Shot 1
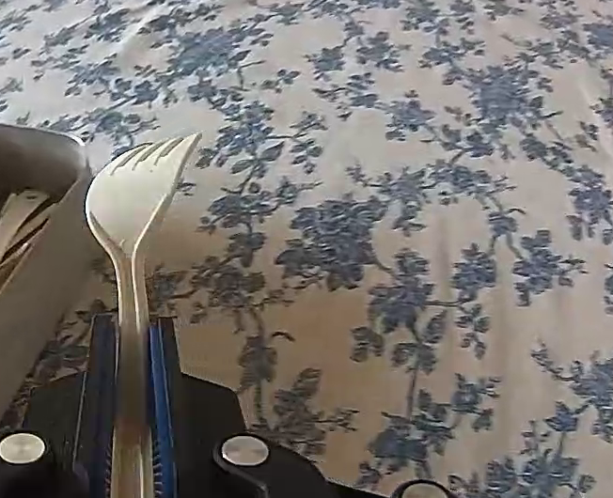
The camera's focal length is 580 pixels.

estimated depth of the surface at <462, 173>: 35 cm
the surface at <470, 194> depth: 34 cm
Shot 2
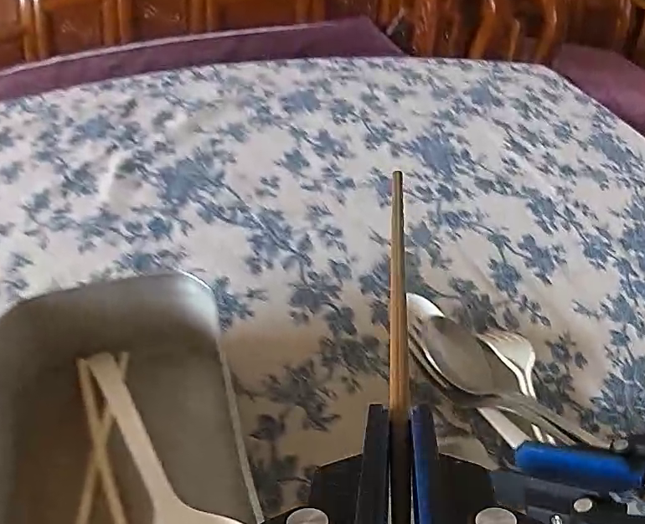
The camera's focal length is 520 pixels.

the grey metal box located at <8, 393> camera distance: 22 cm
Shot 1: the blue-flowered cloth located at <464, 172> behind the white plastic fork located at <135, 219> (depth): 22 cm
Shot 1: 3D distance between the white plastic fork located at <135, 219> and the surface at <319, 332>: 15 cm
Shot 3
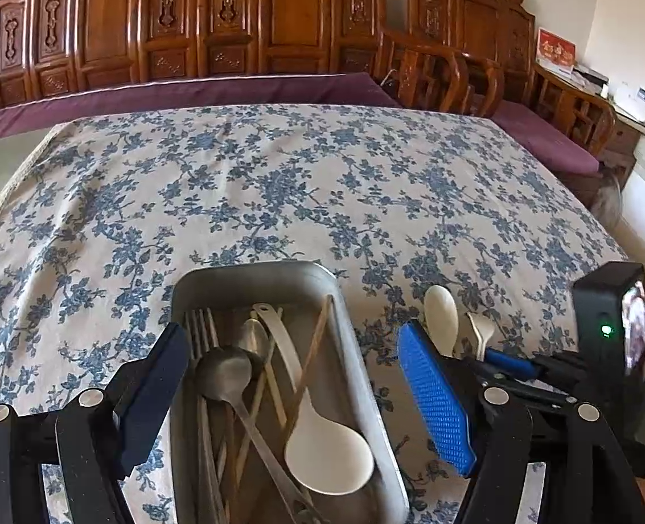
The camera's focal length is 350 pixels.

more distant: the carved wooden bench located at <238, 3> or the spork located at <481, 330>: the carved wooden bench
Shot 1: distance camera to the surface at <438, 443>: 24 cm
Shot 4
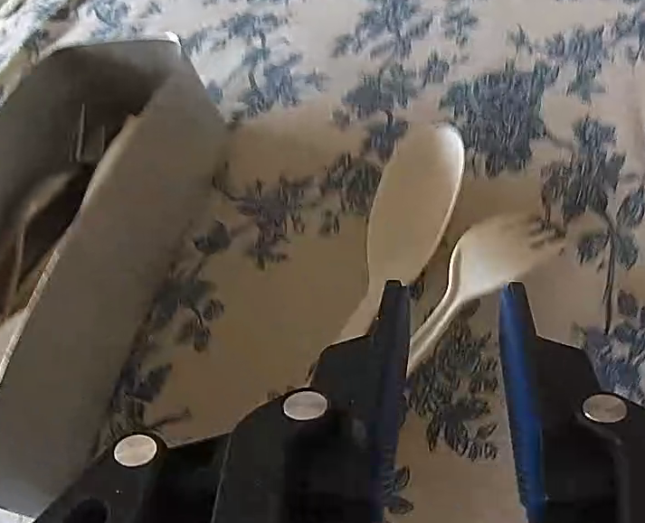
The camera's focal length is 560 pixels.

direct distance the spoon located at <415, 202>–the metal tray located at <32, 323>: 14 cm
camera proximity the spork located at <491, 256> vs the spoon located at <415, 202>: the spork
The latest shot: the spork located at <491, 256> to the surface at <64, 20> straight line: 43 cm
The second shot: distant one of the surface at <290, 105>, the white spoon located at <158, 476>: the surface at <290, 105>
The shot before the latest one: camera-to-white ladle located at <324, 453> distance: 20 cm
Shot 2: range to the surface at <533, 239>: 38 cm
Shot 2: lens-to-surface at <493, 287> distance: 33 cm
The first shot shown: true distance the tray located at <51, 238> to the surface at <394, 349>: 16 cm
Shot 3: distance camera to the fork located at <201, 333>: 26 cm
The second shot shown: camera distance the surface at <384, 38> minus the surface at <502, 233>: 72 cm
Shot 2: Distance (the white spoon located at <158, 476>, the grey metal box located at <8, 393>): 9 cm
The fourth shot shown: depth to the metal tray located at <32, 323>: 17 cm
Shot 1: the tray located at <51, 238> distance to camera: 24 cm
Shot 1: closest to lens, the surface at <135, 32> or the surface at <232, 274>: the surface at <232, 274>
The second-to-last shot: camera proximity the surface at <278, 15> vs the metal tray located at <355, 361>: the metal tray located at <355, 361>
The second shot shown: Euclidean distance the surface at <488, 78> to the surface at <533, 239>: 38 cm
